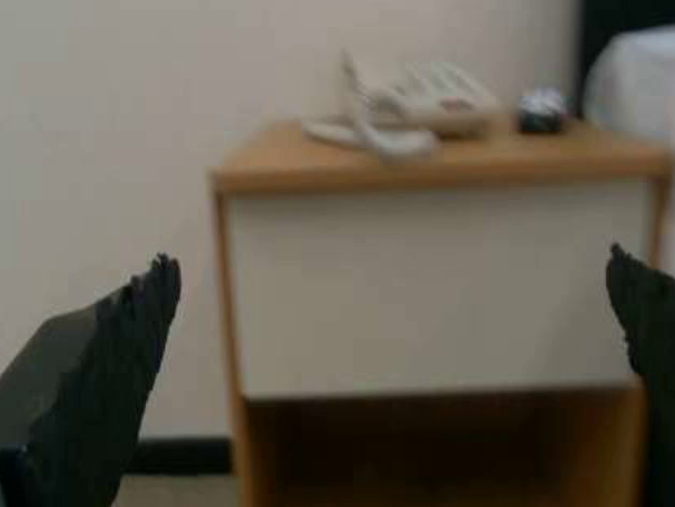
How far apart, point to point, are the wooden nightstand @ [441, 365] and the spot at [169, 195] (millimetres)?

Approximately 472 millimetres

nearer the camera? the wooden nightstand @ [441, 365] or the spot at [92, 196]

The wooden nightstand @ [441, 365]

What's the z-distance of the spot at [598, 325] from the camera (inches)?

Approximately 17.5 inches

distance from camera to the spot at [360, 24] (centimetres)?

Approximately 69.3 centimetres

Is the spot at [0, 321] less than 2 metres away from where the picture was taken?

Yes

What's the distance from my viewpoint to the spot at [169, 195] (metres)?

Approximately 0.767 metres

